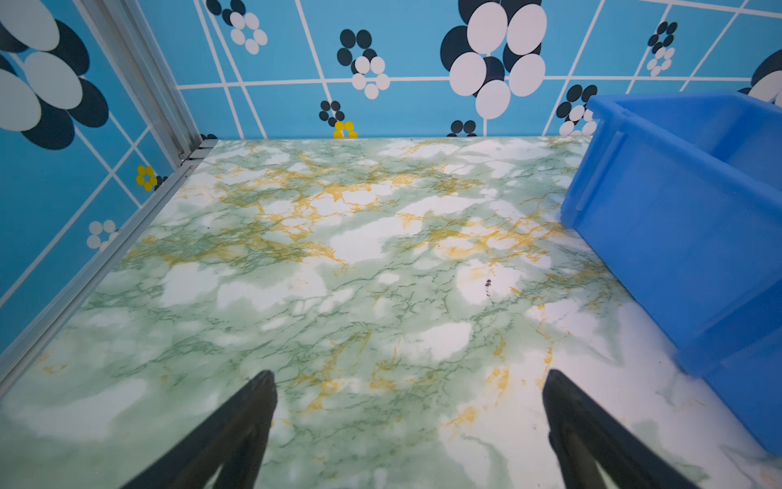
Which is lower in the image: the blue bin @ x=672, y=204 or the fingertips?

In the image, the fingertips appear lower than the blue bin @ x=672, y=204.

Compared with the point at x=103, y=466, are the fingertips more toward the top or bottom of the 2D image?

The fingertips are nearer the top of the 2D image than the point at x=103, y=466.

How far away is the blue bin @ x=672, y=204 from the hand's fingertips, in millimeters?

221 mm in a straight line.

